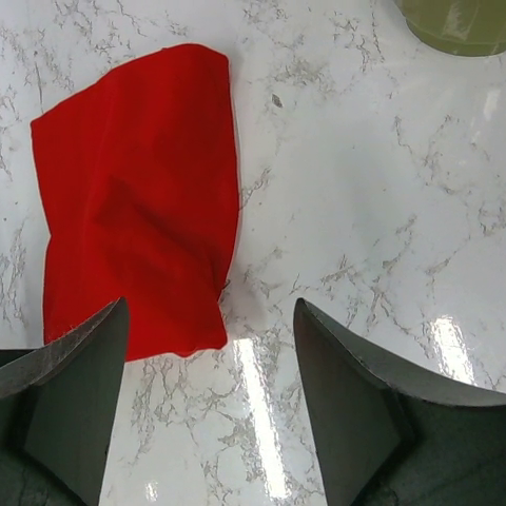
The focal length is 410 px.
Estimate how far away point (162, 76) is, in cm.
31.6
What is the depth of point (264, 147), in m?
0.325
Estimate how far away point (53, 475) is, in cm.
8.1
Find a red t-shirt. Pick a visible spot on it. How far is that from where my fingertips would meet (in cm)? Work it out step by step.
Where the fingertips would meet: at (209, 311), depth ≈ 14.9 cm
Red t-shirt: at (138, 190), depth ≈ 30.2 cm
Ahead = object depth - fingertip depth = 30.2 - 14.9 = 15.3 cm
Right of the fingertips ≈ -5.4 cm
Down from the fingertips ≈ -6.7 cm
Distance = √(ahead² + right² + down²) = √(15.3² + (-5.4)² + (-6.7)²) = 17.6 cm
